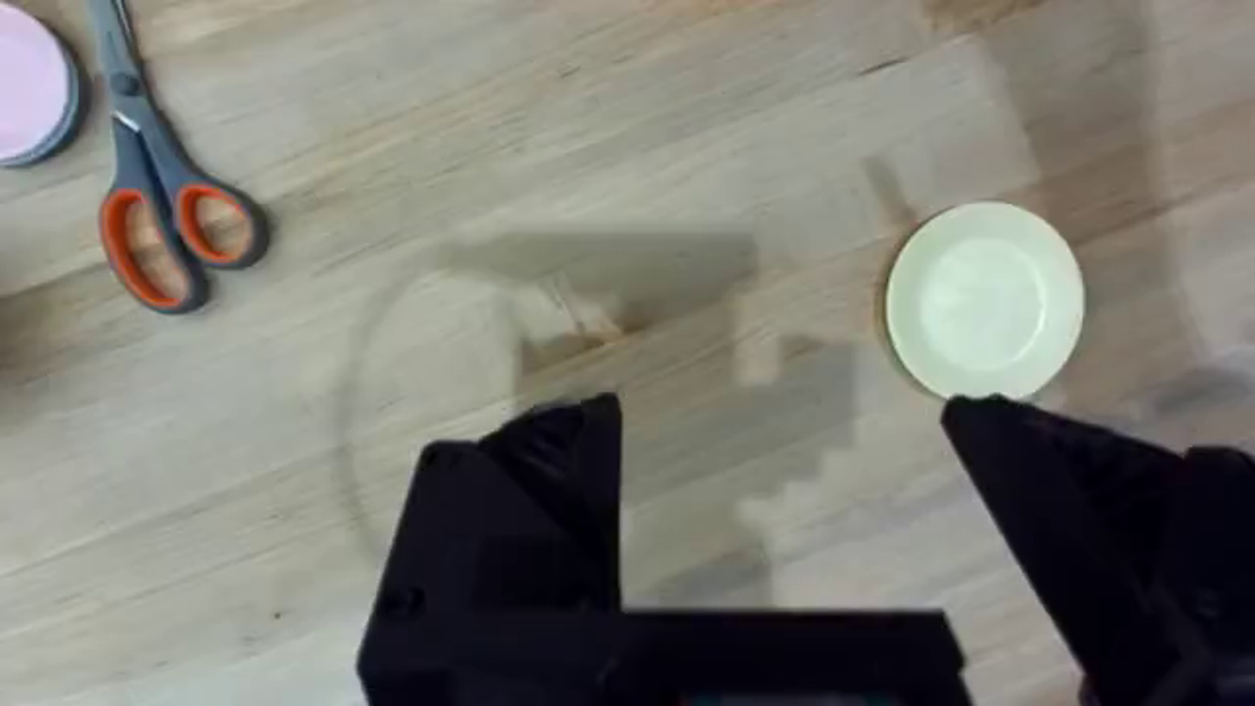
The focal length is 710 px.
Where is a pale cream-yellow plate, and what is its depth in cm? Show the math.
Location: (985, 301)
Edge pixels: (881, 301), (1085, 301)
Apparent span = 1085 − 881 = 204 px
Actual span ≈ 11.8 cm
Distance from the camera = focal length × actual span ÷ apparent span = 710 × 11.8 ÷ 204 = 41.1 cm
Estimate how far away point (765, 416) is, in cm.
40.8
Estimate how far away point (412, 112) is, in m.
0.389
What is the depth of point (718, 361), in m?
0.405
